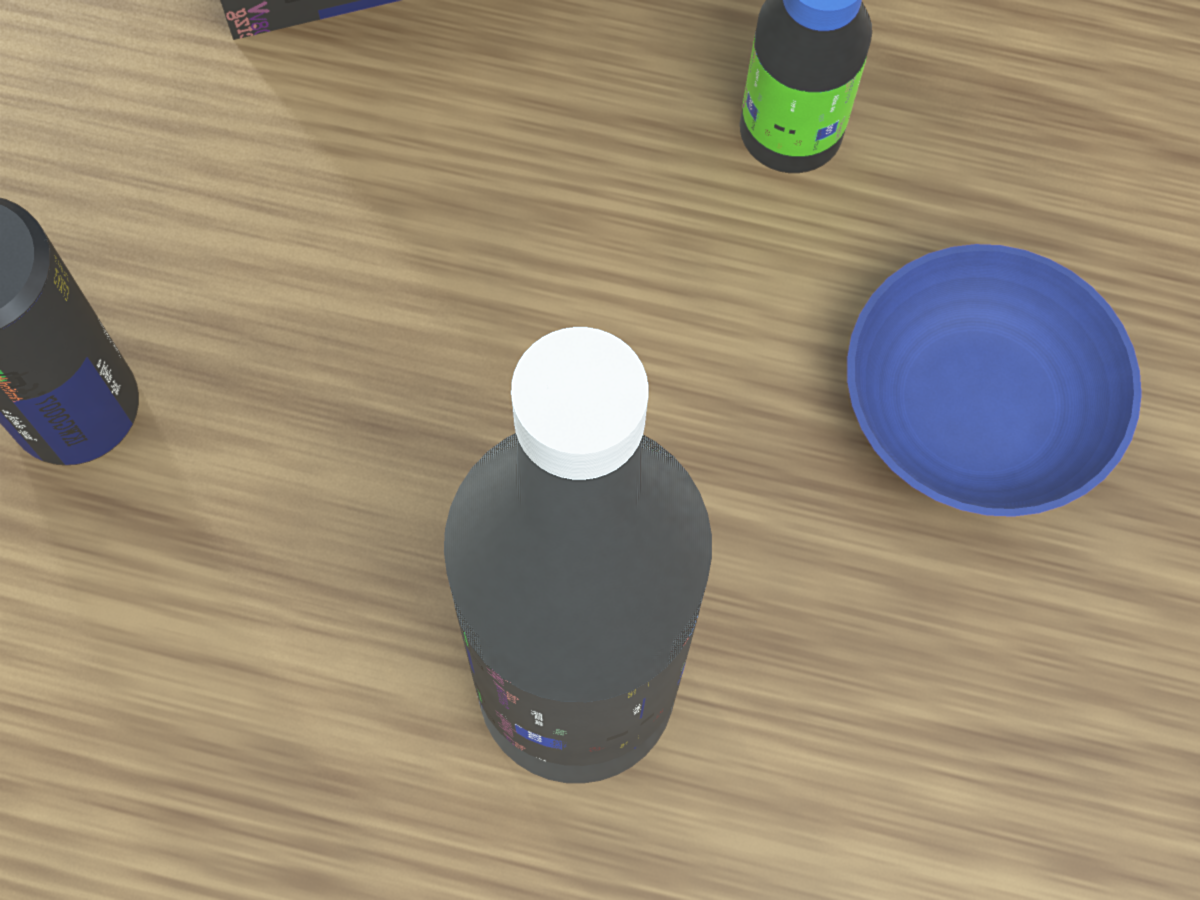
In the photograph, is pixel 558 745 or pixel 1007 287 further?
pixel 1007 287

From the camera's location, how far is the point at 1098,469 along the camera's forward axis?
2.176ft

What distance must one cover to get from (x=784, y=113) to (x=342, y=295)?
0.197 meters

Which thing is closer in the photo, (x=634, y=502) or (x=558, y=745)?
(x=634, y=502)

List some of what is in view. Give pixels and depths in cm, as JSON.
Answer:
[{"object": "bottle", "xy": [577, 565], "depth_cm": 43.6}]

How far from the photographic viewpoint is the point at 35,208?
0.725 m

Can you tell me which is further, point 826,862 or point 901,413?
point 901,413

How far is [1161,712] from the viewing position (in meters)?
0.658

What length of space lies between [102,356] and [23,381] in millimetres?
41

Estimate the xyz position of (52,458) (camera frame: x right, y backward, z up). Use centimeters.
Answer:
(-21.6, -67.4, -0.3)

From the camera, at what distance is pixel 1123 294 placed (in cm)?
71.9

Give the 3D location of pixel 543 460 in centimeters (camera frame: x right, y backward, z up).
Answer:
(-1.3, -38.1, -0.2)

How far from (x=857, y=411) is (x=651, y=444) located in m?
0.206

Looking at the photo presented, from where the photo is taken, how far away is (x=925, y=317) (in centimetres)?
70.3

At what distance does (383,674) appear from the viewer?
0.658m

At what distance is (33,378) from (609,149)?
26.6 centimetres

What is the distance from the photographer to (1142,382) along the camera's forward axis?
70.5 centimetres

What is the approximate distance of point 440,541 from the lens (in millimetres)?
677
